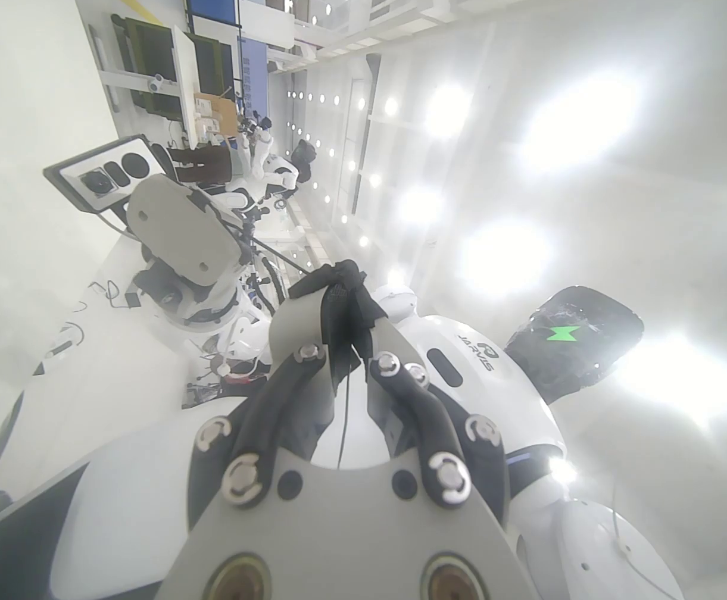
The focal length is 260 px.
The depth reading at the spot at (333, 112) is 6.16 m.
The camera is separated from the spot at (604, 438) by 2.74 m.
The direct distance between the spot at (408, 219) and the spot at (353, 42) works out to 3.55 m.
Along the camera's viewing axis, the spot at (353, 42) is 5.01 m out.
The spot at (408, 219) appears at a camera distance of 5.13 m.
